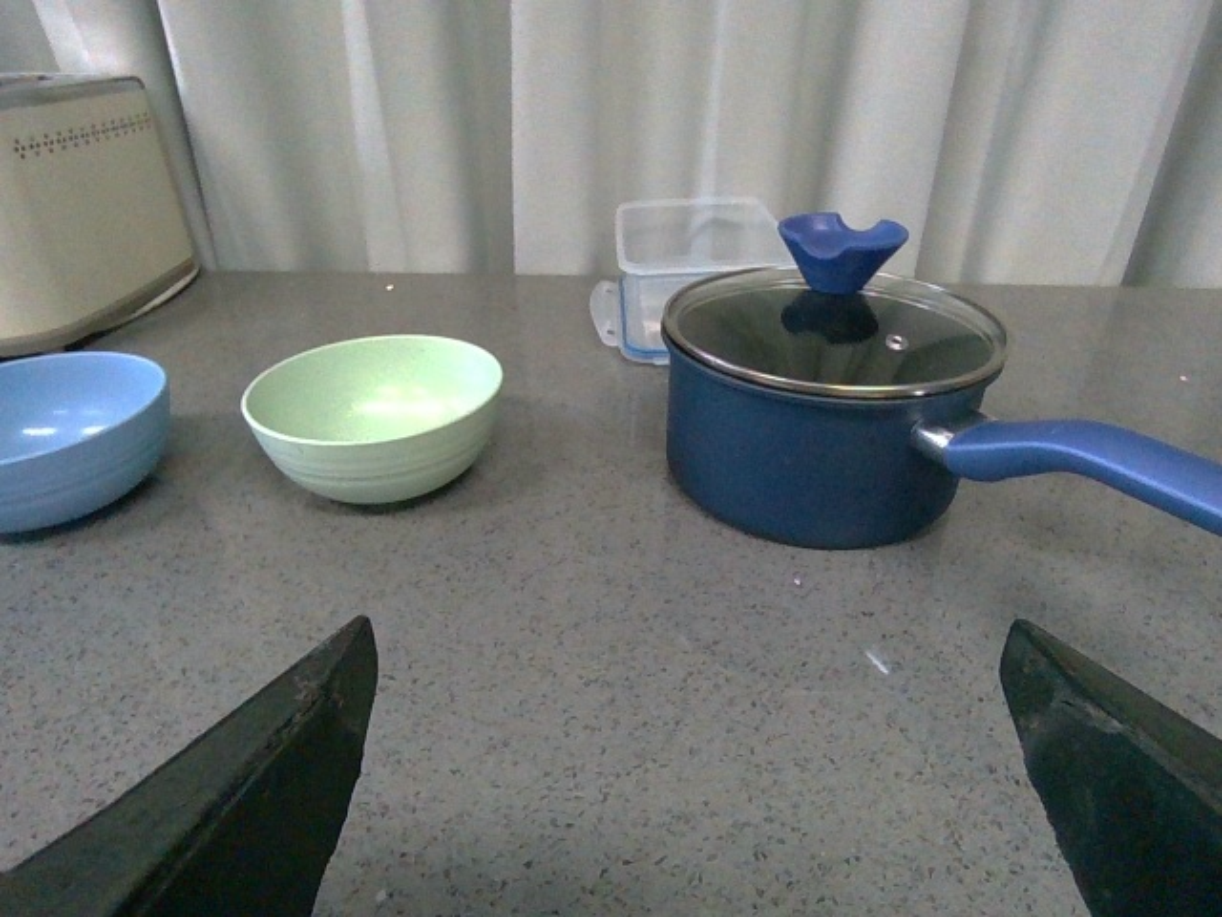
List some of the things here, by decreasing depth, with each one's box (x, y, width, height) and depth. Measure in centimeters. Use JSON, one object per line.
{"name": "clear plastic container", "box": [590, 197, 202, 168], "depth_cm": 74.0}
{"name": "beige toaster", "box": [0, 75, 199, 282], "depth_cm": 58.8}
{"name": "green bowl", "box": [241, 334, 261, 170], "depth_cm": 46.0}
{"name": "blue bowl", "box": [0, 352, 170, 183], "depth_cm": 44.2}
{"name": "blue pot with lid", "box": [663, 212, 559, 336], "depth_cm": 32.2}

